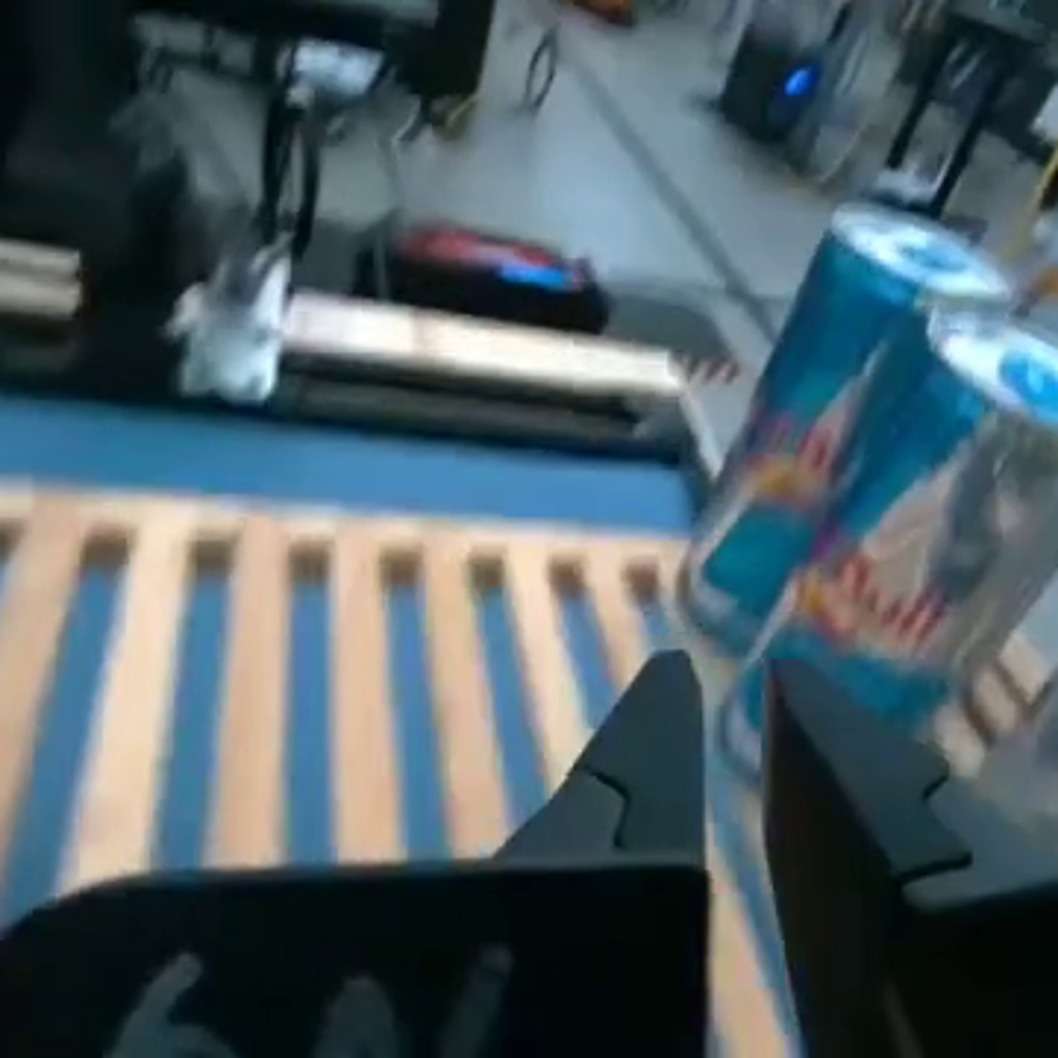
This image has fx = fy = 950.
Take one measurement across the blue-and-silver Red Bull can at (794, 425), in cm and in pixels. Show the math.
Physical span ≈ 13.6 cm
Edge pixels: (679, 577), (944, 229)
Span in the image = √((944 − 679)² + (577 − 229)²) = 437 px
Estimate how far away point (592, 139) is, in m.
3.96
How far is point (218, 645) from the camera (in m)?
0.26
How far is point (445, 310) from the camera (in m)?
1.90
